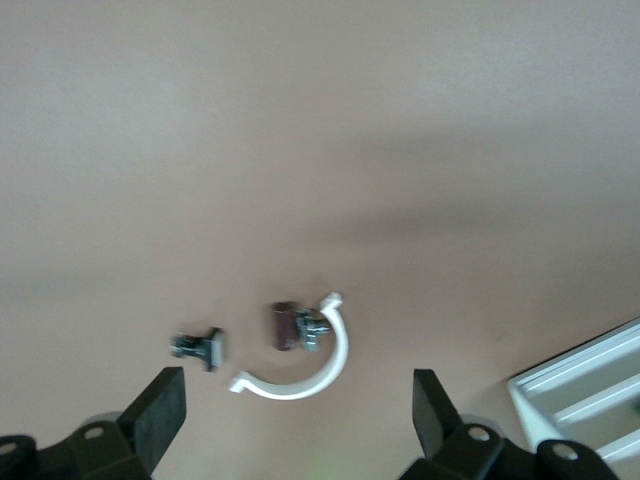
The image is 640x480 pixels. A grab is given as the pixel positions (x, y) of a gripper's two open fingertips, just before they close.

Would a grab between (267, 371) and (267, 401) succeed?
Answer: No

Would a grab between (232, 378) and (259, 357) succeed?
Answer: No

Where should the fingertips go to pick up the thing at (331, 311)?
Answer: [[279, 401], [280, 376]]

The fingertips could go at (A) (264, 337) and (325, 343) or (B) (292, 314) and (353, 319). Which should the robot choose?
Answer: A

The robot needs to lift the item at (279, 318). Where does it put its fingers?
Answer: [[290, 297], [303, 353]]

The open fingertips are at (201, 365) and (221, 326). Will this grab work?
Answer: Yes

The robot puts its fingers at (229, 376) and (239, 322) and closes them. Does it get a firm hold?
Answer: No

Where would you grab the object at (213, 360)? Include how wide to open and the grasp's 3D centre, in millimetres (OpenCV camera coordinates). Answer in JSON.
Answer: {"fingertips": [[168, 348], [227, 344]], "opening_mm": 79, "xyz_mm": [-170, 139, 525]}

